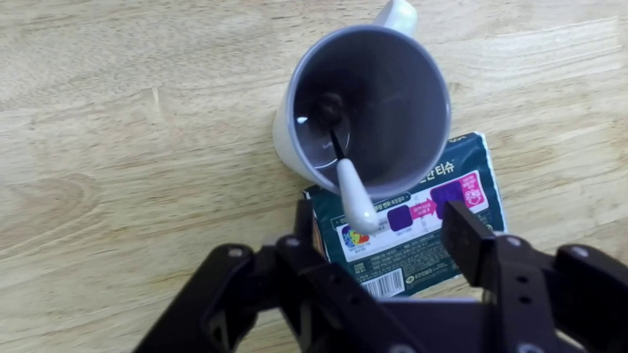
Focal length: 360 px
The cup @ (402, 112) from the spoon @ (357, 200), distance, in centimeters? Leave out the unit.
9.6
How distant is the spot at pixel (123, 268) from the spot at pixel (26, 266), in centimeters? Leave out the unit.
6.3
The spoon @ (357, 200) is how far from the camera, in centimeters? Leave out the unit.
15.2
